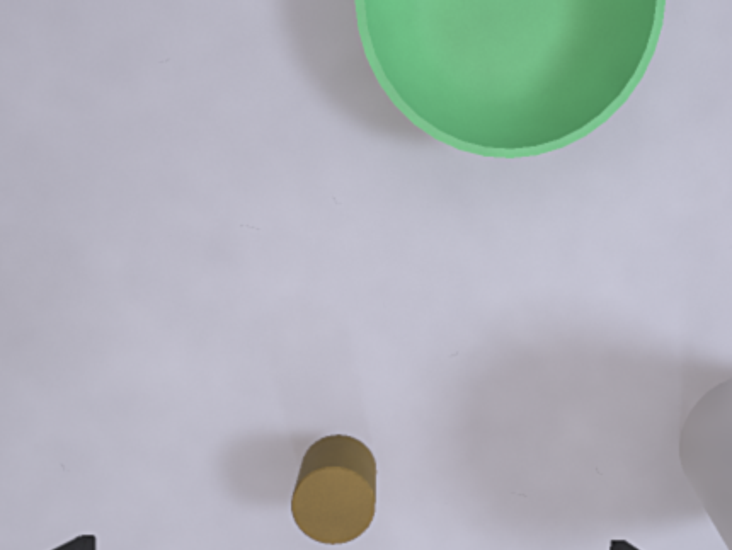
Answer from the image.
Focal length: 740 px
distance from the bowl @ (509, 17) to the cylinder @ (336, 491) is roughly 178 millimetres
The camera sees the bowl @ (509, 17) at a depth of 264 millimetres.
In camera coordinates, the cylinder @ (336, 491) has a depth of 262 millimetres.
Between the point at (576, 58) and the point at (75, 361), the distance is 217 millimetres.
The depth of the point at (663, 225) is 277 millimetres.
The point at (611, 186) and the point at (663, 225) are 25 millimetres apart.
